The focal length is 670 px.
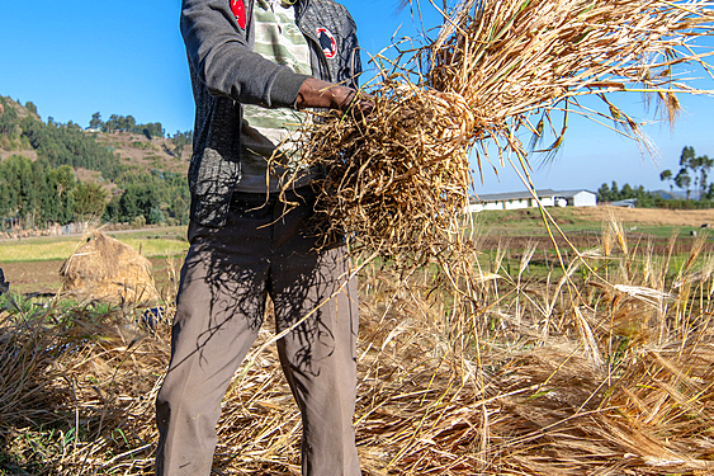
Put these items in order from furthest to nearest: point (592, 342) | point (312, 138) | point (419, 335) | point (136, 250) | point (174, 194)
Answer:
point (174, 194) > point (136, 250) > point (419, 335) > point (592, 342) > point (312, 138)

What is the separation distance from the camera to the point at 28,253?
17.6 m

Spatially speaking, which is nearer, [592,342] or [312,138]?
[312,138]

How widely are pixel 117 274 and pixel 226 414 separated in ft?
17.4

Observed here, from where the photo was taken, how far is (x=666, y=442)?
7.89 ft

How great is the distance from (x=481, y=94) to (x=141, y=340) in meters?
2.80

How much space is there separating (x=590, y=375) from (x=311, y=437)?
1.30 meters

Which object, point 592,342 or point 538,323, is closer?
point 592,342

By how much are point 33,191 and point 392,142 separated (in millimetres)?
47835

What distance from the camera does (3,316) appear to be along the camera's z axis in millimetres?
4132

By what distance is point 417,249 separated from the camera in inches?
68.2

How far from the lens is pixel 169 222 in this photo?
48.1 metres

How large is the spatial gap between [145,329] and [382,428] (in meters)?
1.84

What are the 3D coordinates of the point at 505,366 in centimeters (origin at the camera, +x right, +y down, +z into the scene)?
(60, 52, 291)

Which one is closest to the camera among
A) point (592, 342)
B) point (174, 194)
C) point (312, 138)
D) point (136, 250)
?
point (312, 138)

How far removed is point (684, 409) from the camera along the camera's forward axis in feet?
8.30

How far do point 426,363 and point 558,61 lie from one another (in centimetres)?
175

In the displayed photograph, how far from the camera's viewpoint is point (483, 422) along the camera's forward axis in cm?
254

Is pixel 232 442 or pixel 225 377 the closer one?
pixel 225 377

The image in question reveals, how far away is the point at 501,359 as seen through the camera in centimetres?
300

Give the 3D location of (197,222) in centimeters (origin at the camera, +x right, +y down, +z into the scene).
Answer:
(-46, -4, 190)

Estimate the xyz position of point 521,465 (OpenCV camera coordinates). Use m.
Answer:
(0.55, 0.77, 2.45)

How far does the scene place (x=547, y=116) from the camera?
1731 mm
